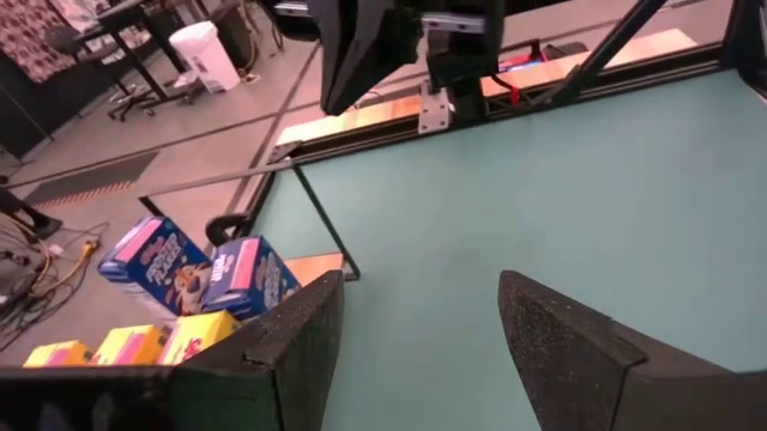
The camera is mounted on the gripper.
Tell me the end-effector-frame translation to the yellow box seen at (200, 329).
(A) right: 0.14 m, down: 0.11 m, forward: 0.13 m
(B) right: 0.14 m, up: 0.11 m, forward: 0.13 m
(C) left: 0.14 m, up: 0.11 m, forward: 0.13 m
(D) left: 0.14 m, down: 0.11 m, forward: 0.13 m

(D)

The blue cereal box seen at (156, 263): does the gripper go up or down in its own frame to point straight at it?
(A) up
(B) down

(B)

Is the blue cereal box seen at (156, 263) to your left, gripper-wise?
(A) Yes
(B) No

(A)

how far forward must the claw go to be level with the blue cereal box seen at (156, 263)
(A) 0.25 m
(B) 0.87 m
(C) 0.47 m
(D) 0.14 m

(A)

